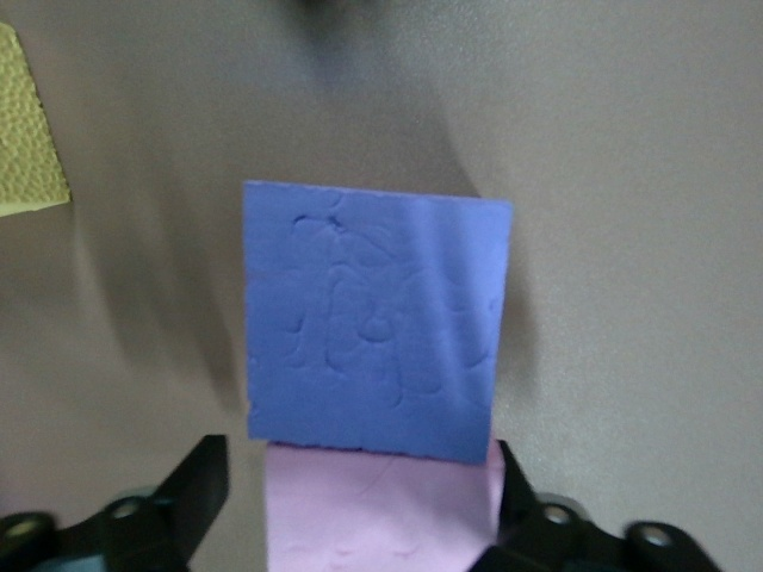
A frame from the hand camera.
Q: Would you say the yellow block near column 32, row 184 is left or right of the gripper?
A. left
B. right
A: A
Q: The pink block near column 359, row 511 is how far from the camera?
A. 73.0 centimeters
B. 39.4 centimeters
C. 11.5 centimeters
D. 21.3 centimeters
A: C
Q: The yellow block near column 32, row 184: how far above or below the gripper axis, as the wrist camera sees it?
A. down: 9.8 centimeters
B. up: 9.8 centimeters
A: B
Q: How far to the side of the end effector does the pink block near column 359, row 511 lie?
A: Right: 0.4 centimeters.
